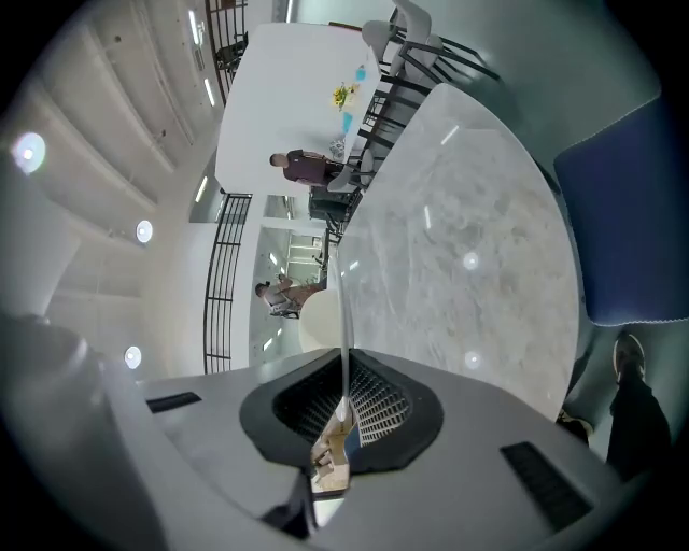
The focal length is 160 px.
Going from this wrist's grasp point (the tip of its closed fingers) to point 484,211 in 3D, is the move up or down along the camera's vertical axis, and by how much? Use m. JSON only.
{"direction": "up", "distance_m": 0.121}

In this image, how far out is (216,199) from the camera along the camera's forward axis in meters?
4.225

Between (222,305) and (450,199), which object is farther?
(222,305)

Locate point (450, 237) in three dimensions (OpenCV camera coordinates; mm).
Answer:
(143, -47, 201)

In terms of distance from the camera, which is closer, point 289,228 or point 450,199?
point 450,199

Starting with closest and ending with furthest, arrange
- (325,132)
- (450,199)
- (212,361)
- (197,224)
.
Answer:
1. (450,199)
2. (325,132)
3. (212,361)
4. (197,224)

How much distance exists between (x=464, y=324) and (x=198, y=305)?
209.13 inches

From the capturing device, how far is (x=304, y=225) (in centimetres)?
444.8

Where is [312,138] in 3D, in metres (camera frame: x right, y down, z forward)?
(-0.616, -2.434, 2.470)

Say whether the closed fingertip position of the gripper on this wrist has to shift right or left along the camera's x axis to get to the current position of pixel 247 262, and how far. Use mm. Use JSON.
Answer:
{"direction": "left", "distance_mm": 2597}

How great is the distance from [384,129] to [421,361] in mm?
3072

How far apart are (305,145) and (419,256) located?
11.467 ft

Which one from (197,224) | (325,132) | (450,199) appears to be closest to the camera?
(450,199)

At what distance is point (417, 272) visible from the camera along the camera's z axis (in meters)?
0.272

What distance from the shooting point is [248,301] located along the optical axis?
373.1 cm

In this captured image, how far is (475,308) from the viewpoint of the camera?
0.155m

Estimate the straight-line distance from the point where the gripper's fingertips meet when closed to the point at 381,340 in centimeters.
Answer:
31.1

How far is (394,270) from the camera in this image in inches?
13.81

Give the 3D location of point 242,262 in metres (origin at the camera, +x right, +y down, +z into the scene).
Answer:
(-2.721, -0.244, 3.869)

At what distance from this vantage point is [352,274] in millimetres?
686

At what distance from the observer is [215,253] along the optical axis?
3.830m

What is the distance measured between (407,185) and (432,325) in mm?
275

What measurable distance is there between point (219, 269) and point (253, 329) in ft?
6.177

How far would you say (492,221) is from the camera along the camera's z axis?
0.138m

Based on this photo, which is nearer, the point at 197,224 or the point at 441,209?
the point at 441,209

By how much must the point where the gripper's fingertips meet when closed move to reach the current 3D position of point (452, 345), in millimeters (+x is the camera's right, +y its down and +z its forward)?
(144, 43, 72)

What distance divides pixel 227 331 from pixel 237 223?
301.6cm
